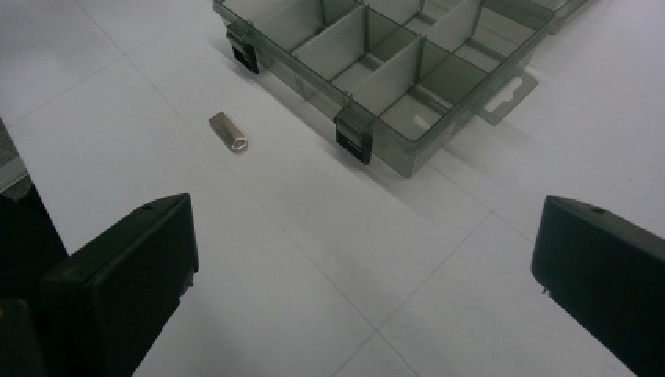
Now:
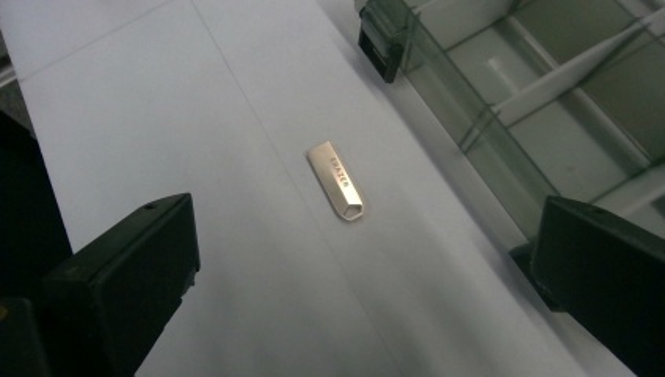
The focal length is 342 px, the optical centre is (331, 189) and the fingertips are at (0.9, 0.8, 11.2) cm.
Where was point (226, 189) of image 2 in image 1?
[158, 154]
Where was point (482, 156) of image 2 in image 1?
[317, 98]
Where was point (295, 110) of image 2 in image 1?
[200, 101]
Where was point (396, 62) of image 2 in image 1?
[252, 56]
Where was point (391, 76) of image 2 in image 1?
[254, 67]
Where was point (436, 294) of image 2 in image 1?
[297, 176]
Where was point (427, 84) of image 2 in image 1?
[280, 69]
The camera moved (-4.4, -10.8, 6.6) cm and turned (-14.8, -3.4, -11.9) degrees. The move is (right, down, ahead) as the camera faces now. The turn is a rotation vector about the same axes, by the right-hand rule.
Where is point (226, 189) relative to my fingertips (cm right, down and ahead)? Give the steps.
Same point in image 1: (158, 154)
Lens distortion: small
Corrected for the turn = (158, 154) rotated by (14.8, 3.4, 11.9) degrees = (192, 27)
Parallax in y = 27 − 189 = -162 px
Pixels from centre = 27 − 189 = -162 px
Depth = (focal length × move down − pixels from centre × move ahead) / parallax = (342 × (-10.8) − (-162) × 6.6) / (-162) = (-3693.6 − (-1069.2)) / (-162) = -2624.4 / (-162) = 16.2 cm
Right of the camera = (x − centre x) × depth / focal length = (226 − 331) × 16.2 / 342 = -5.0 cm
Down from the camera = (y − centre y) × depth / focal length = (189 − 189) × 16.2 / 342 = 0.0 cm
Offset = (right, down, depth) − fingertips = (-5.0, 0.0, 16.2) − (0.9, 0.8, 11.2) = (-5.9, -0.8, 5.0) cm
Between the fingers? no
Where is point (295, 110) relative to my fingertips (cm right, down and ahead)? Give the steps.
Same point in image 1: (200, 101)
Lens distortion: small
Corrected for the turn = (200, 101) rotated by (14.8, 3.4, 11.9) degrees = (241, -26)
Parallax in y = -26 − 110 = -136 px
Pixels from centre = -26 − 189 = -215 px
Depth = (focal length × move down − pixels from centre × move ahead) / parallax = (342 × (-10.8) − (-215) × 6.6) / (-136) = (-3693.6 − (-1419)) / (-136) = -2274.6 / (-136) = 16.7 cm
Right of the camera = (x − centre x) × depth / focal length = (295 − 331) × 16.7 / 342 = -1.8 cm
Down from the camera = (y − centre y) × depth / focal length = (110 − 189) × 16.7 / 342 = -3.9 cm
Offset = (right, down, depth) − fingertips = (-1.8, -3.9, 16.7) − (0.9, 0.8, 11.2) = (-2.7, -4.7, 5.5) cm
Between the fingers? no
